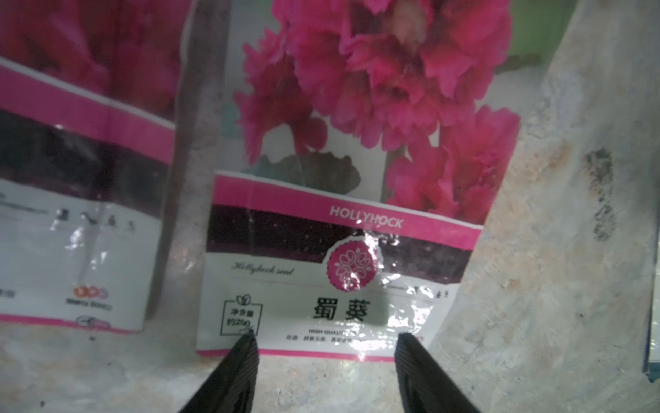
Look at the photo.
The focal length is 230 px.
approach-axis distance from the fingertips to the packet at x=374, y=106 (centimeters)	2
jaw alignment to the packet at x=374, y=106 (centimeters; positive means right and up)	[+2, +8]
